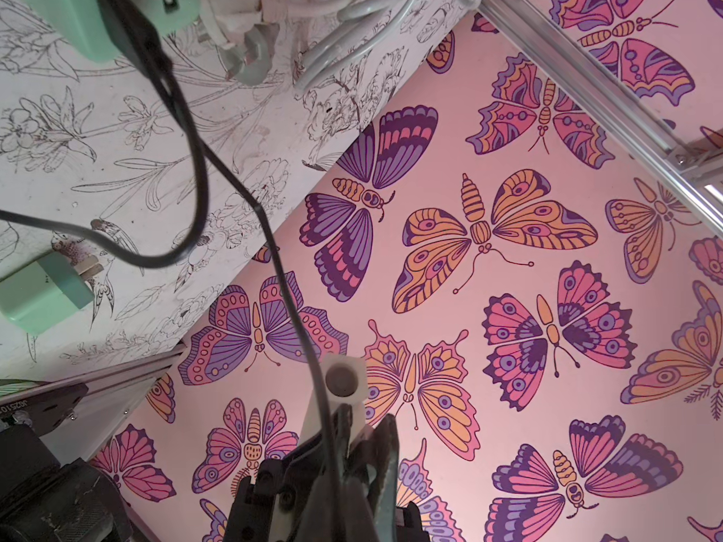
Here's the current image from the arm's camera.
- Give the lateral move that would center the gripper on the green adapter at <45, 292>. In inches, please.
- My estimate is 7.5 in to the left.
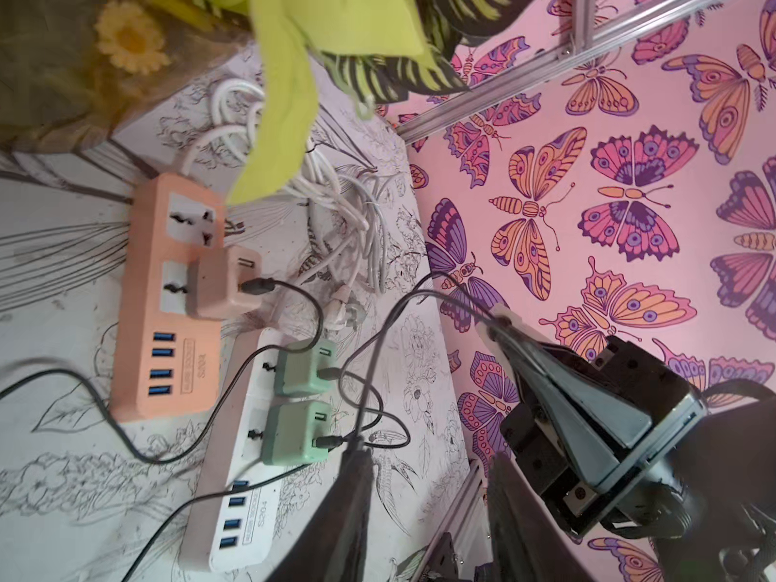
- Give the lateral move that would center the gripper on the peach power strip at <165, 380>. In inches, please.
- My estimate is 6.7 in to the left.
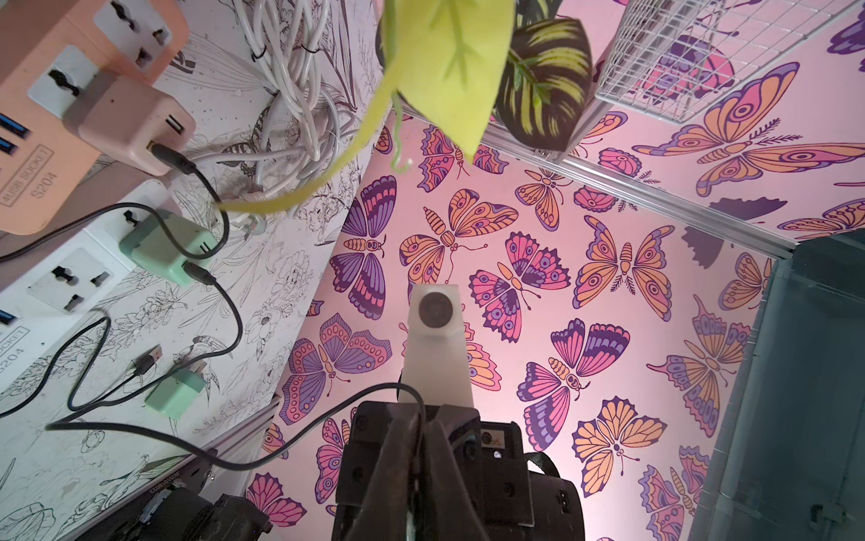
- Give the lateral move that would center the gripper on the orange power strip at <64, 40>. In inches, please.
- My estimate is 7.2 in to the left.
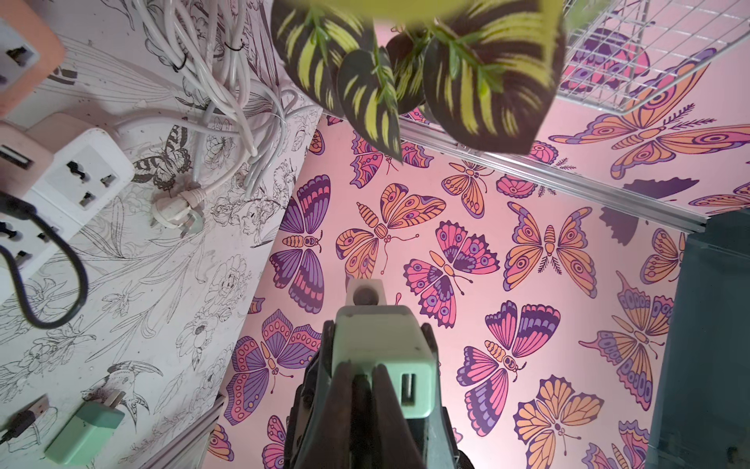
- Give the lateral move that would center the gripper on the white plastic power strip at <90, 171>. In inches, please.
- My estimate is 7.8 in to the left.
